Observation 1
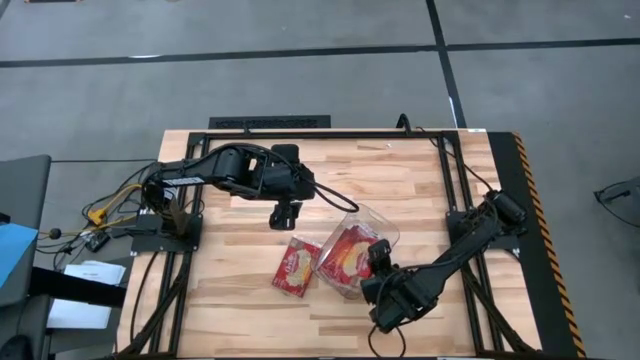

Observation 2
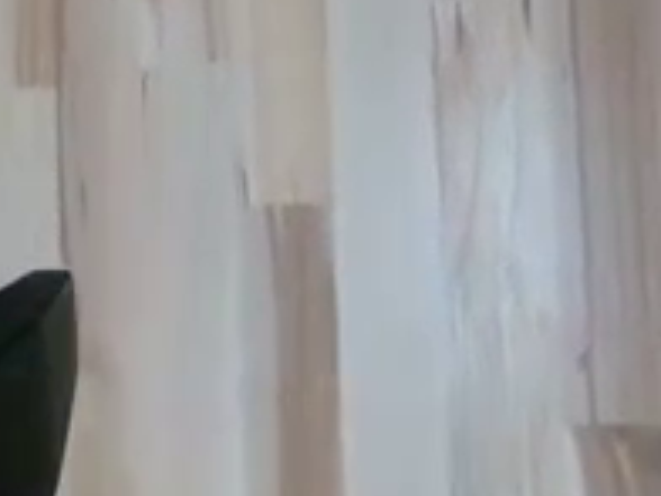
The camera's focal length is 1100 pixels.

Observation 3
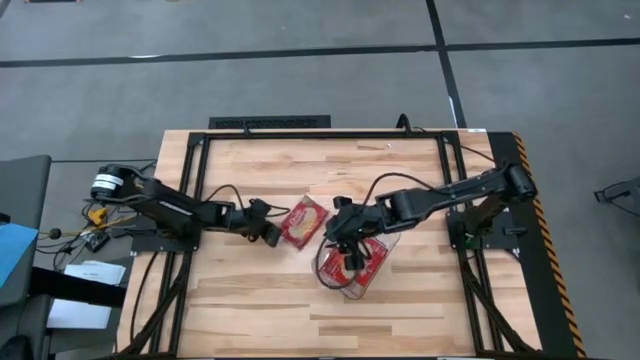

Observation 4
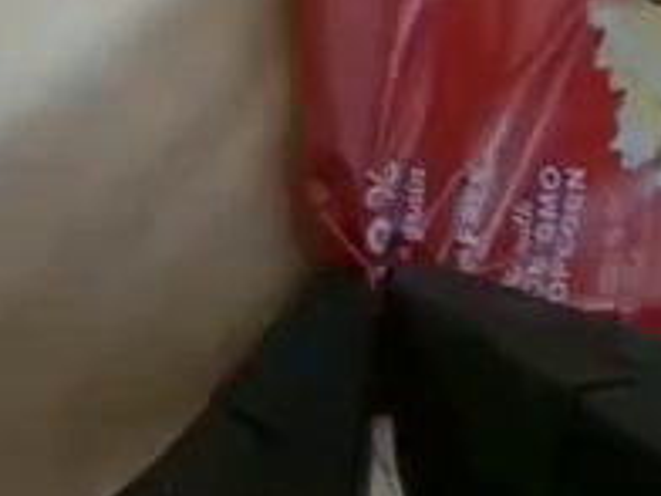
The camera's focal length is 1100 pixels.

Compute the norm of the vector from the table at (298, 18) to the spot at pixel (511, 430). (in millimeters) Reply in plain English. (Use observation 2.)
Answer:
It comes to 179 millimeters.
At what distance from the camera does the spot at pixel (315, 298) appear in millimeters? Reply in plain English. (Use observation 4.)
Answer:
Maybe 95 millimeters.
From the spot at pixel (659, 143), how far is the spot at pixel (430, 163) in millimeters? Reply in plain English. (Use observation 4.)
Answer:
My estimate is 27 millimeters.
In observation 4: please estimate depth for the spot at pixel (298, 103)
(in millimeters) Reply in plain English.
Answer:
Maybe 104 millimeters.
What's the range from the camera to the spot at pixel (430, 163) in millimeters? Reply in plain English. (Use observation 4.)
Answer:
105 millimeters from the camera.
